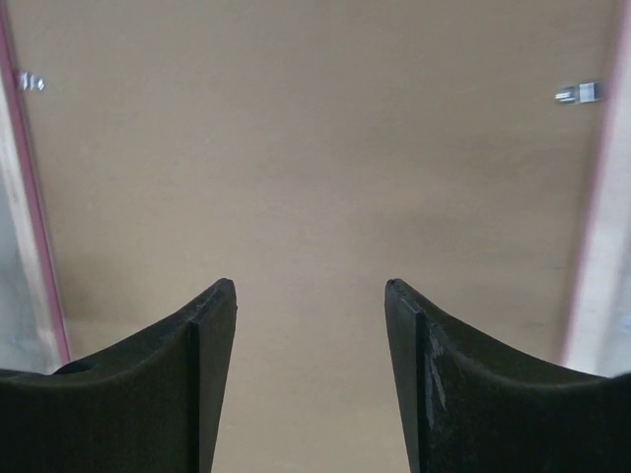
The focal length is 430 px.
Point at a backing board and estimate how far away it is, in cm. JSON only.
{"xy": [313, 148], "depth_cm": 22.4}
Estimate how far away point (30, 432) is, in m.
0.046
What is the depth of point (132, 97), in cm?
24.1
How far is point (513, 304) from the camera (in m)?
0.222
